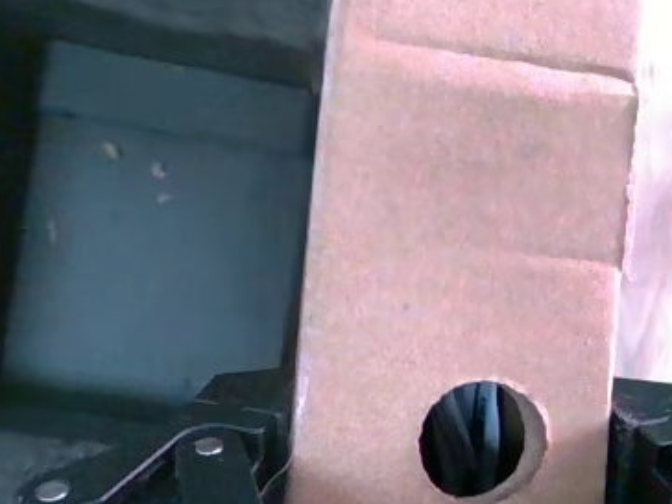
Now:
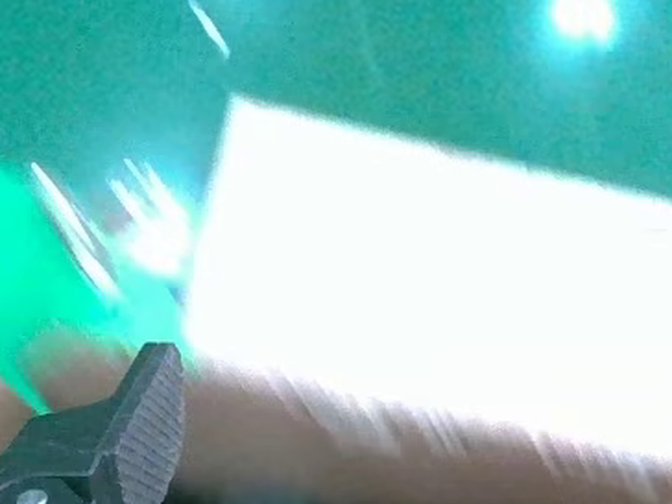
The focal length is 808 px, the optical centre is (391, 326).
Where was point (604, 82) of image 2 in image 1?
out of view
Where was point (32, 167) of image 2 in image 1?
out of view
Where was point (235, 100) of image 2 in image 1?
out of view
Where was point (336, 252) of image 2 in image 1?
out of view
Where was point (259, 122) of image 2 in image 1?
out of view
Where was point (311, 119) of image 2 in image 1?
out of view
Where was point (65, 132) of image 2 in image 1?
out of view
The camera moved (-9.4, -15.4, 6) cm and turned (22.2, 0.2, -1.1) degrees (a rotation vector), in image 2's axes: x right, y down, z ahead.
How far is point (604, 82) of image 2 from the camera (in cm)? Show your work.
In image 1: out of view, so can't triangulate
Estimated depth ≈ 57.7 cm
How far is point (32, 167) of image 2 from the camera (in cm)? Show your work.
In image 1: out of view, so can't triangulate
Estimated depth ≈ 50.0 cm
